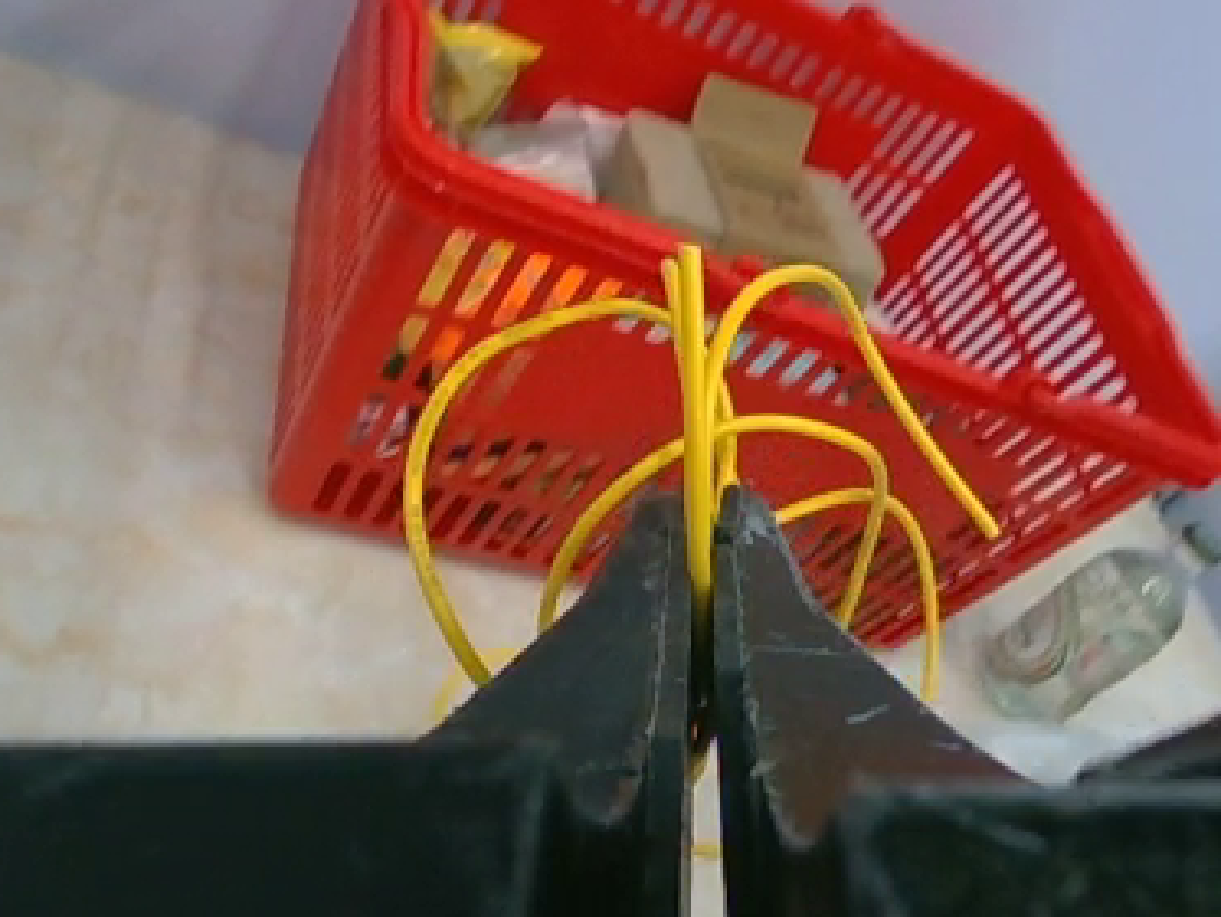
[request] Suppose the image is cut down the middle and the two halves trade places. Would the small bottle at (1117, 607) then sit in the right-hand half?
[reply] no
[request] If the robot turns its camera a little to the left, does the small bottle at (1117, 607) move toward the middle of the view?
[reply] no
